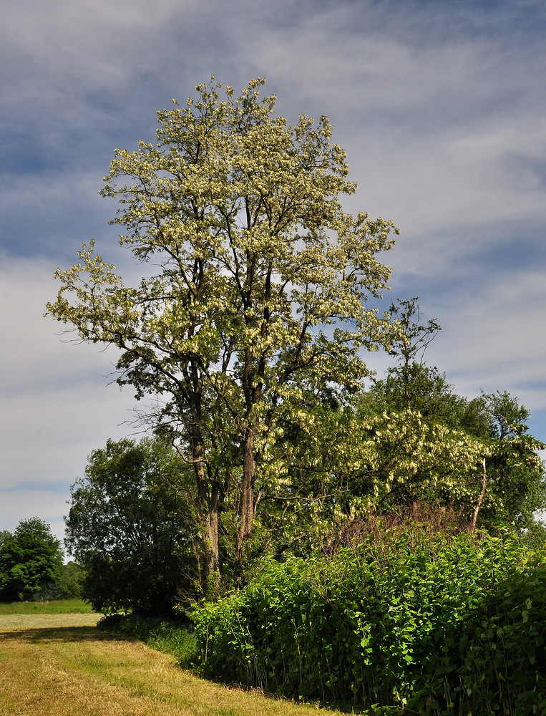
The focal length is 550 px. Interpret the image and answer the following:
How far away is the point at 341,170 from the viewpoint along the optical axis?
66.6ft

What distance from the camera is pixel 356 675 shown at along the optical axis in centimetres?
782

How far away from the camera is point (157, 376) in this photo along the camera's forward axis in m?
20.5

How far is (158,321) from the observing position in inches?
687

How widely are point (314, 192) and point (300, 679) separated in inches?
586

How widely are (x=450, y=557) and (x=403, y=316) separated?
2027 cm

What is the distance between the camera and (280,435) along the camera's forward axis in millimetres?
19812

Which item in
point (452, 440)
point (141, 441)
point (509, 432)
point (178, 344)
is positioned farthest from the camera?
point (509, 432)

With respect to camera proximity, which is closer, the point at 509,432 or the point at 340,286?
the point at 340,286

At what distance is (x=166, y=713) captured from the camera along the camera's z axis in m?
8.38

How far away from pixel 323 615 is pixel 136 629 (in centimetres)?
1519

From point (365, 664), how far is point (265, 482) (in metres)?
10.8

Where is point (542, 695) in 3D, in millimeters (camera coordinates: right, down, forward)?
(2829, 3538, 5758)

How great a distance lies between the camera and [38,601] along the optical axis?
72812 mm

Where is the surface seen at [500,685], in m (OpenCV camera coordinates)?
(2.57, 3.70, 6.20)

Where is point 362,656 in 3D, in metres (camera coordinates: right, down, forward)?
(1.28, 4.27, 7.84)

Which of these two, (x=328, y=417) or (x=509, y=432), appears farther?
(x=509, y=432)

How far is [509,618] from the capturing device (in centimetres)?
630

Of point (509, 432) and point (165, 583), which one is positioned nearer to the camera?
point (165, 583)

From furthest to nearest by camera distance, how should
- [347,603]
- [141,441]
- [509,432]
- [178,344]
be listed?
[509,432], [141,441], [178,344], [347,603]

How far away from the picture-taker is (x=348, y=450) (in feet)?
63.0

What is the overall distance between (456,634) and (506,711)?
91 cm

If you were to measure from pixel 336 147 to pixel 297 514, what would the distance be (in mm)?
13397
